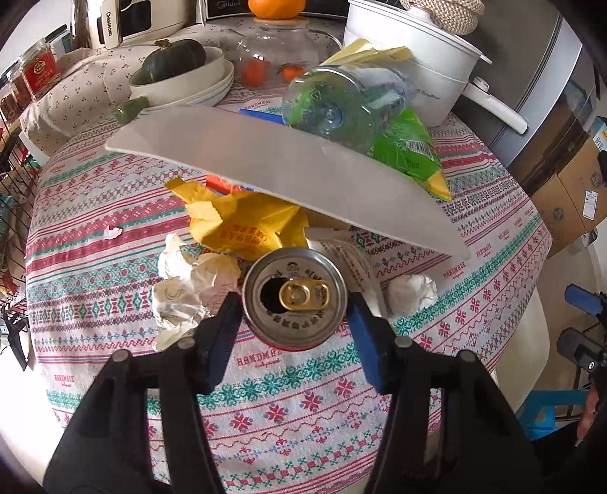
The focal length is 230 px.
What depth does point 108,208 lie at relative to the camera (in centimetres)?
20.4

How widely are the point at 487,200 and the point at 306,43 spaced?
36.9cm

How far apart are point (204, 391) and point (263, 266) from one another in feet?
0.205

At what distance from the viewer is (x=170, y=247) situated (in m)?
0.164

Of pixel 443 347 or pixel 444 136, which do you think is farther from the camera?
pixel 444 136

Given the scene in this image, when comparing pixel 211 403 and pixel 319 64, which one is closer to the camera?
pixel 211 403

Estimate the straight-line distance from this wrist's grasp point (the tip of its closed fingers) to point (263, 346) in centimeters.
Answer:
6.3

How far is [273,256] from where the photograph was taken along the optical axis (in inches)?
4.40

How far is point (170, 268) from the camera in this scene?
6.07 inches

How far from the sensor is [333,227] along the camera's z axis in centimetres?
19.8

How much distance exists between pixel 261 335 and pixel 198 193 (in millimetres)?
112

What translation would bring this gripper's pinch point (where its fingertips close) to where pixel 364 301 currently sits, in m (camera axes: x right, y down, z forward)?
(0.035, -0.005, -0.023)

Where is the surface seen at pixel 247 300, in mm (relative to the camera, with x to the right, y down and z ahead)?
(-21, 28, 103)

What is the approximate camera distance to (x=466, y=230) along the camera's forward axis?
23.6 centimetres

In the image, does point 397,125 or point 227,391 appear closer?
point 227,391

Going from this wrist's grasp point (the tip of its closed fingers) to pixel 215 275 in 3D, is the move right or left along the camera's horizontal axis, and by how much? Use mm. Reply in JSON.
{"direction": "left", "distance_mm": 50}

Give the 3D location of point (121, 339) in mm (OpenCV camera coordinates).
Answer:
(-149, 87, 148)

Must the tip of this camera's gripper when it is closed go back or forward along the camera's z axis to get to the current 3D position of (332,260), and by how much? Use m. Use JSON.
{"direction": "forward", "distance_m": 0.023}

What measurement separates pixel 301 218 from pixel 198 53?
0.978 ft

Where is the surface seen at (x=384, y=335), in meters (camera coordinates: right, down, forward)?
(0.036, 0.038, 0.082)

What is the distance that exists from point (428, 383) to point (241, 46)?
425 mm

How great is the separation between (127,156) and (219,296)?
25.0cm

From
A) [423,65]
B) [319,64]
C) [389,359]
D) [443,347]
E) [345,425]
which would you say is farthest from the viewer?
[319,64]

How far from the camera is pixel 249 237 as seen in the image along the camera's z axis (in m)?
0.148

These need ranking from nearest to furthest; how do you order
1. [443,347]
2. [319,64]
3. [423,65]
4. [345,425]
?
[345,425] → [443,347] → [423,65] → [319,64]

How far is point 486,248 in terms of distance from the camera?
0.226 m

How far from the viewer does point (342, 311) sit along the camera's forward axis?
0.104 m
